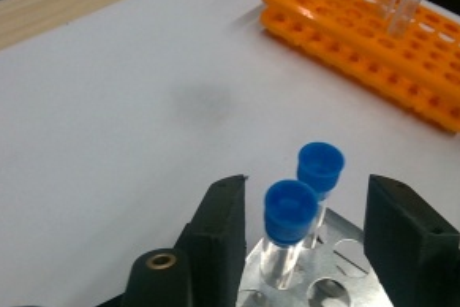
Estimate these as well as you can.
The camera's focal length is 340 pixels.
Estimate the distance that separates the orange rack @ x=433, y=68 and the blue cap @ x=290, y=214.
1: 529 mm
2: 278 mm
2

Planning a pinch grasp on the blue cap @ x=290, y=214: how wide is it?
15 mm.

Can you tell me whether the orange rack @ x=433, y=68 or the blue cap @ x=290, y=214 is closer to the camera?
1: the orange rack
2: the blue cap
2

